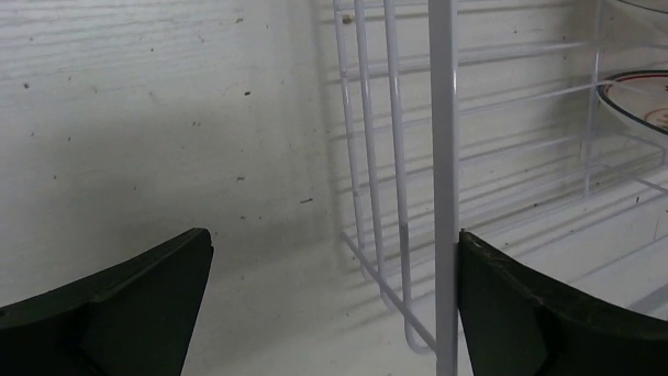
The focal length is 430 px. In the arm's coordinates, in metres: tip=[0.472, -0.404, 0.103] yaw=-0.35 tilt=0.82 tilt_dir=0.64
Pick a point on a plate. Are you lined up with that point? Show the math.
Plate: pixel (657, 104)
Going straight down, the gripper lands at: (251, 192)
Offset right in the image ≈ 0.250 m
Offset up in the image ≈ 0.042 m
Image right, in the arm's axes = (cos(yaw), sin(yaw)) = (cos(-0.35), sin(-0.35)) = (0.939, -0.343)
Image up, in the arm's axes = (-sin(yaw), cos(yaw)) = (0.343, 0.939)
Move = offset right * image right + offset up * image up = 0.250 * (0.939, -0.343) + 0.042 * (0.343, 0.939) = (0.249, -0.046) m
Goal = tip + move = (0.472, -0.404) + (0.249, -0.046) = (0.721, -0.450) m
Distance to move = sqrt(0.249^2 + (-0.046)^2) = 0.253 m
Lined up (within 0.02 m)? 0.253 >= 0.02, so no
